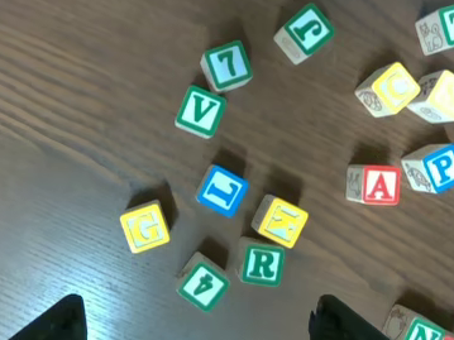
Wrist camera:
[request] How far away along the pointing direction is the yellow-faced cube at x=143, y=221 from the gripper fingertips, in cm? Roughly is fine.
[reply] about 19 cm
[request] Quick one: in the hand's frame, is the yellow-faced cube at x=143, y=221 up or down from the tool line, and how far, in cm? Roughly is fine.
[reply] down: 9 cm
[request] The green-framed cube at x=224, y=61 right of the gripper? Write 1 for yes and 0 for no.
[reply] 1
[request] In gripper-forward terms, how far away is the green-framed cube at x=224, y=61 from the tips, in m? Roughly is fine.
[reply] about 0.24 m
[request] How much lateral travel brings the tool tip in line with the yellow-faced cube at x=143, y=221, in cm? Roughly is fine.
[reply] left: 4 cm
